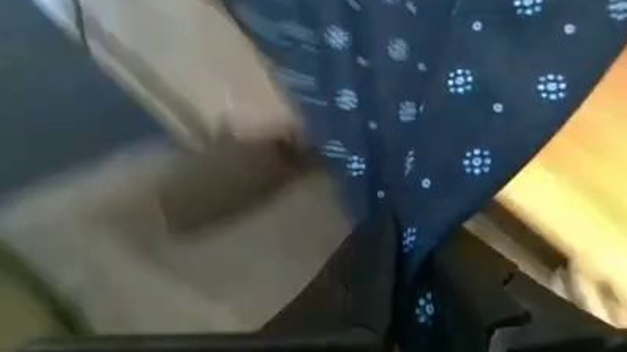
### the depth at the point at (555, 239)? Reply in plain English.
Roughly 21.3 cm.

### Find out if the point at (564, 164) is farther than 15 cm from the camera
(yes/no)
yes

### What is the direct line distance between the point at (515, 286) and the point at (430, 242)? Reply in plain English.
Approximately 2.0 cm.

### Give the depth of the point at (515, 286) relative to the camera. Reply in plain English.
Close to 6.8 cm.

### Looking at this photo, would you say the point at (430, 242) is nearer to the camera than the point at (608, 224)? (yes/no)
yes

